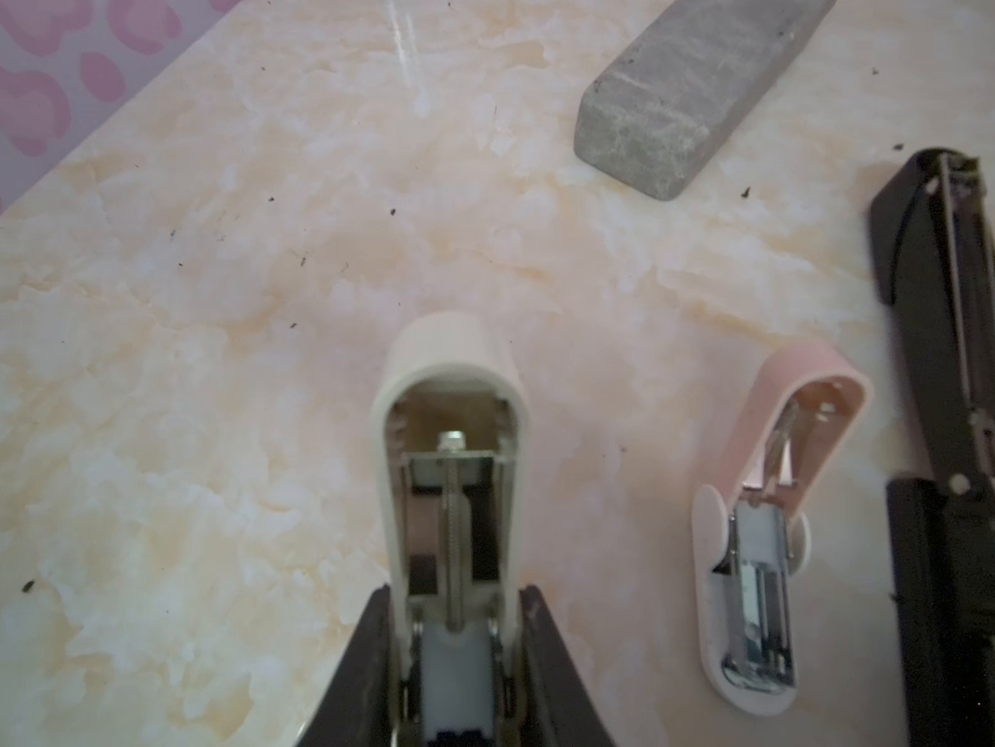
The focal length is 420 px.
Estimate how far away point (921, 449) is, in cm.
16.3
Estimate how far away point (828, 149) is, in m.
0.223
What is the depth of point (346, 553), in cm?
17.6
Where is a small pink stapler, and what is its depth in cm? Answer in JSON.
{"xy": [809, 395], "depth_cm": 11.7}
